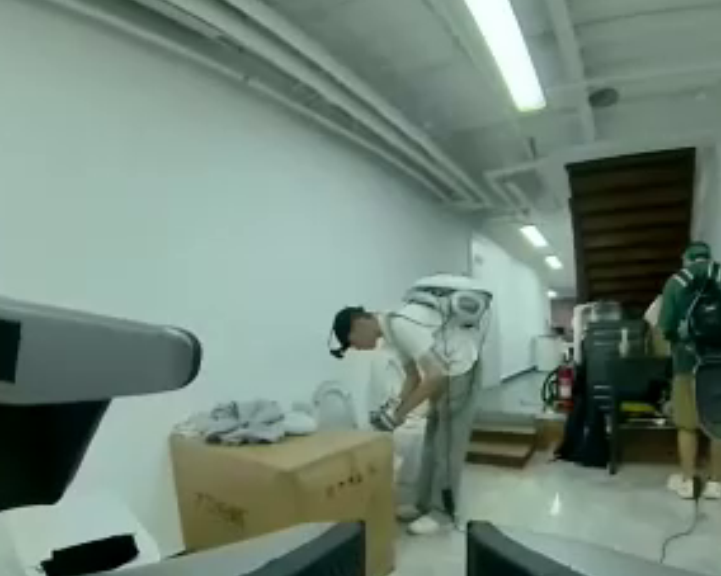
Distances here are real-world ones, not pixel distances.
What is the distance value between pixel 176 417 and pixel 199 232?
879mm

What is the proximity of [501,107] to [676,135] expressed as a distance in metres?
1.481

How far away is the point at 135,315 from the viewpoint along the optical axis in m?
1.556

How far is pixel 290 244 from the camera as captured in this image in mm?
2334

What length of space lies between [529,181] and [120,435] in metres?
4.206

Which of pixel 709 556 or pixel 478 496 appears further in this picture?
pixel 478 496

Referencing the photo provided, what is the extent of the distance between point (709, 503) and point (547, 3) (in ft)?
9.528

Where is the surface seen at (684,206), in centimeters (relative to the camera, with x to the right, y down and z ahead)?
(325.9, -94.1, 313.5)

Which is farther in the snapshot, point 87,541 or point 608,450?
point 608,450

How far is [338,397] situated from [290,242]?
0.962m

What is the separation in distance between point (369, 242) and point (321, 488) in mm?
2087

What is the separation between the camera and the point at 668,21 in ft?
5.419

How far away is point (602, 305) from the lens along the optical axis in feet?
11.943

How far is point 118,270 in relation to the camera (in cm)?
152.1

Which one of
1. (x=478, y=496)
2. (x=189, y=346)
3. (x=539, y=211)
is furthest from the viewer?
(x=539, y=211)

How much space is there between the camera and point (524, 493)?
6.806 feet

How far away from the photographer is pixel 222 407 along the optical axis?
5.223ft

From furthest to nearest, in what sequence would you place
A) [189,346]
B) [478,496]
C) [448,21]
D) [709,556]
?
[478,496], [448,21], [709,556], [189,346]

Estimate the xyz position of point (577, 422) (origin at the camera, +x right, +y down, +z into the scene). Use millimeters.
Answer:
(1721, 1054, 2633)

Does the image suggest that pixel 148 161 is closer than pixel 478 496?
Yes

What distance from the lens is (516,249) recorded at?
551.0 cm

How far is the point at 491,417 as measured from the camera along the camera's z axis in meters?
3.245

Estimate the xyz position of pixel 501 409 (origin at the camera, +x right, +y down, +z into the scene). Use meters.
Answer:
(1.415, 1.224, 3.573)
